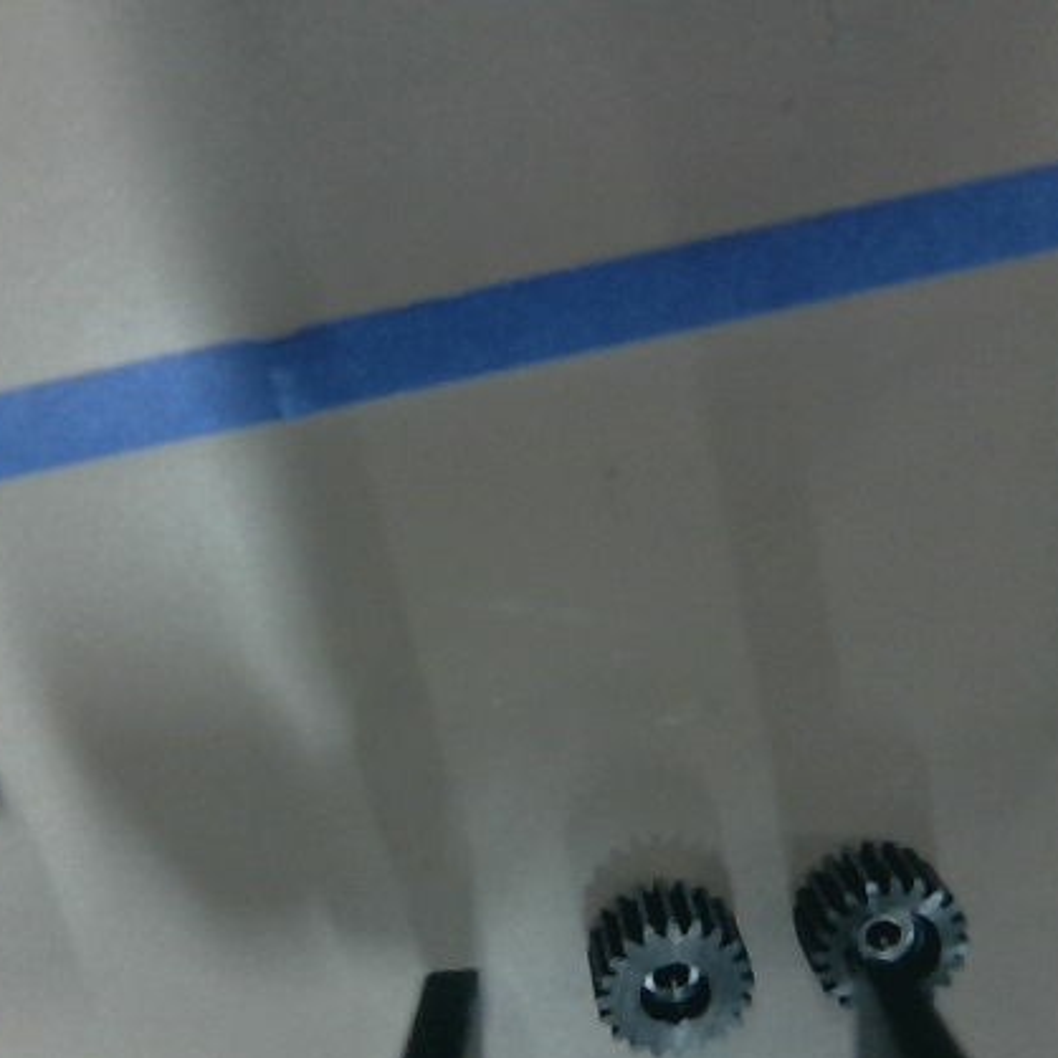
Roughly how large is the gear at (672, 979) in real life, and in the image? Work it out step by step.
True size ~ 2.2 cm
Edge pixels: (638, 889), (696, 1043)
Apparent size = sqrt((696 - 638)**2 + (1043 - 889)**2) = 165 px
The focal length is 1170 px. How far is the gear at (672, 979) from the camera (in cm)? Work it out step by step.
Distance = focal length * true size / apparent size = 1170 * 2.2 / 165 = 15.6 cm
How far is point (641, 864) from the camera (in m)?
0.162
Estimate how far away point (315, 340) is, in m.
0.137
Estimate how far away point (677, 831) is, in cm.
16.1
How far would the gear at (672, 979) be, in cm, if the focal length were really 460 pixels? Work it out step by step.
Distance = focal length * true size / apparent size = 460 * 2.2 / 165 = 6.1 cm
